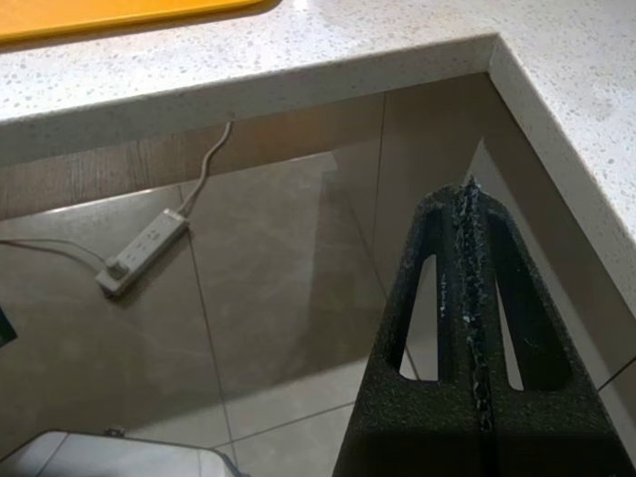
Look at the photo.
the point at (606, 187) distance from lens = 32.3 cm
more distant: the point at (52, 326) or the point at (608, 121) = the point at (52, 326)
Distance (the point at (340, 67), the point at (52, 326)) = 101.1 cm
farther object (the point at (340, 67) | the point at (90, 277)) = the point at (90, 277)
